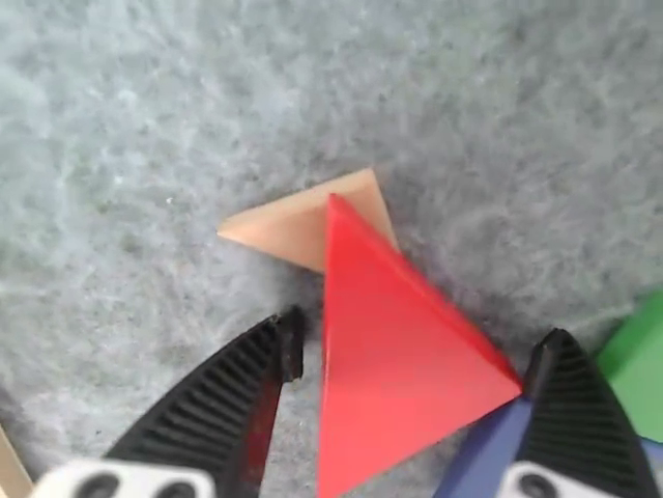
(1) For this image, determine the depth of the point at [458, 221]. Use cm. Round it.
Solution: Seen from the camera, the point at [458, 221] lies at a depth of 11 cm.
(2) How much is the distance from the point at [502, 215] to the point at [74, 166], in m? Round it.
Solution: The distance separating the point at [502, 215] and the point at [74, 166] is roughly 0.09 m.
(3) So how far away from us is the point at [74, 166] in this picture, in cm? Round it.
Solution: The distance from the camera to the point at [74, 166] is 10 cm.
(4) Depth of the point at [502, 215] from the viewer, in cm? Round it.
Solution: From the viewpoint of this photo, the point at [502, 215] is 10 cm away.
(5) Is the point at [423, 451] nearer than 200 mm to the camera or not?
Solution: yes
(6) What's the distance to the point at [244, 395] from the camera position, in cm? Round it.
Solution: The point at [244, 395] lies at roughly 9 cm from the camera.
